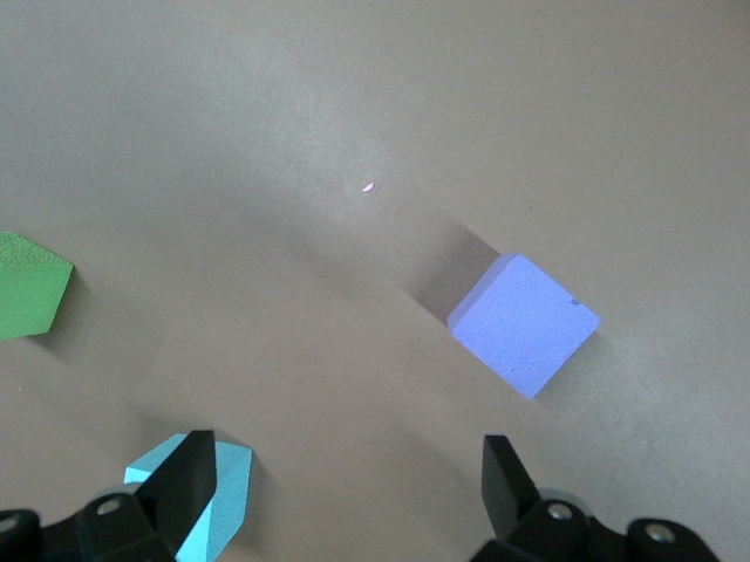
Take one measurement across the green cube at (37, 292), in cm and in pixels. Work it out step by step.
Physical span: about 6.9 cm
Endpoints: (37, 245), (37, 334)
Apparent span = 334 - 245 = 89 px
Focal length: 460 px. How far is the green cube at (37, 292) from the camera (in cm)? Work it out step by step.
Depth = focal length * physical span / apparent span = 460 * 6.9 / 89 = 35.7 cm
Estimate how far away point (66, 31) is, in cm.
34.8
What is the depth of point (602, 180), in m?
0.300
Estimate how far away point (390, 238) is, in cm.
32.0
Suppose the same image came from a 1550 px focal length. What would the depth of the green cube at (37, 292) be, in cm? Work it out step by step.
Depth = focal length * physical span / apparent span = 1550 * 6.9 / 89 = 120.2 cm
